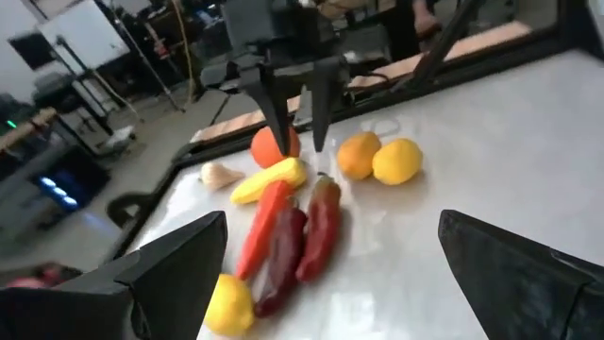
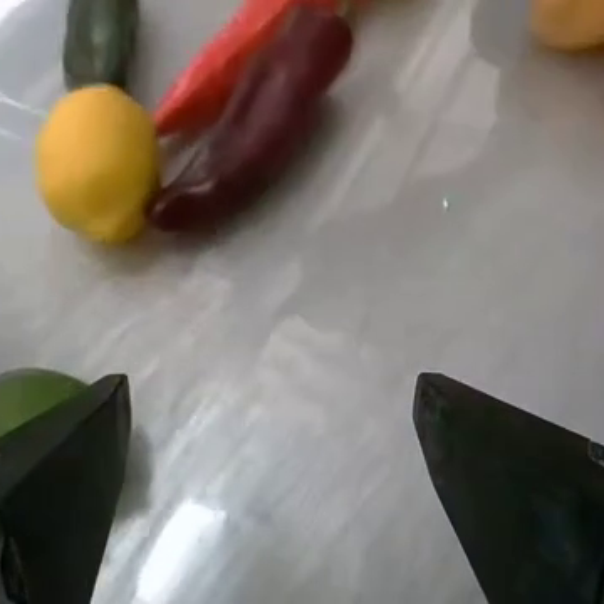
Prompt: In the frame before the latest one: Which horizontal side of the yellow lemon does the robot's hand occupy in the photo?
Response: left

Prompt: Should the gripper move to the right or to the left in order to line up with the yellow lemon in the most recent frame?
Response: left

